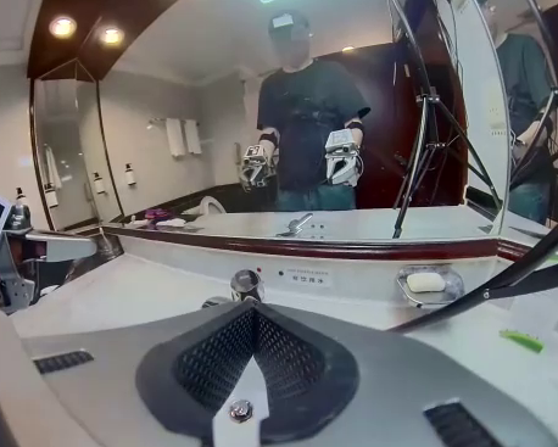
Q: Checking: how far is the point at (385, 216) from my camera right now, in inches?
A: Somewhere near 28.4 inches.
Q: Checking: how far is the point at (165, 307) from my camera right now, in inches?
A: Somewhere near 14.8 inches.
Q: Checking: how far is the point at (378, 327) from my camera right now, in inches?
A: Somewhere near 11.2 inches.
